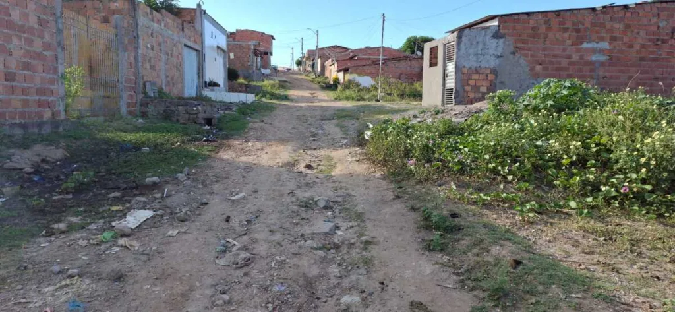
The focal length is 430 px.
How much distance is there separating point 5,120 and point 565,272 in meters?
6.96

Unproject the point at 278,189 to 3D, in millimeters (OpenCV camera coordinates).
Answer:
(-683, 389, 4969)

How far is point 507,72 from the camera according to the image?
34.5 feet

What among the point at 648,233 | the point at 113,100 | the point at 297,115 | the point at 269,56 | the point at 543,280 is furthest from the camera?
the point at 269,56

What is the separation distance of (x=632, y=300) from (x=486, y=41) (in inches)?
354

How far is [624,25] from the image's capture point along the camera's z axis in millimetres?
10461

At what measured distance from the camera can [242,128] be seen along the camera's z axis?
9266 mm

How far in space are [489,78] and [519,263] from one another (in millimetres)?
8479

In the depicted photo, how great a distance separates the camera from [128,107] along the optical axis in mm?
9789

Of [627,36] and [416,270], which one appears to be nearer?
[416,270]

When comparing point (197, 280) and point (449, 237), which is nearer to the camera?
point (197, 280)

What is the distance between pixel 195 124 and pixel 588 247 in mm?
8355

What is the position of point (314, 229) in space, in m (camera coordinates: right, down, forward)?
(-0.21, 0.66, 3.83)

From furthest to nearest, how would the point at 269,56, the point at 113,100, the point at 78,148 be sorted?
the point at 269,56 > the point at 113,100 > the point at 78,148

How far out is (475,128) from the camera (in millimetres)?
6203

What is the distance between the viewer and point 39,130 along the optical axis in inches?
253

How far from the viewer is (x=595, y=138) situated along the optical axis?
4555 mm

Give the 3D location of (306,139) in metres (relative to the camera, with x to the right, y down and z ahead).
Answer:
(-0.60, -0.32, 8.37)

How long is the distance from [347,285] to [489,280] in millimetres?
923

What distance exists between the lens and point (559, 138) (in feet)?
15.7

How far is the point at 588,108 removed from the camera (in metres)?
5.81

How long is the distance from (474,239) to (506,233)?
285 millimetres
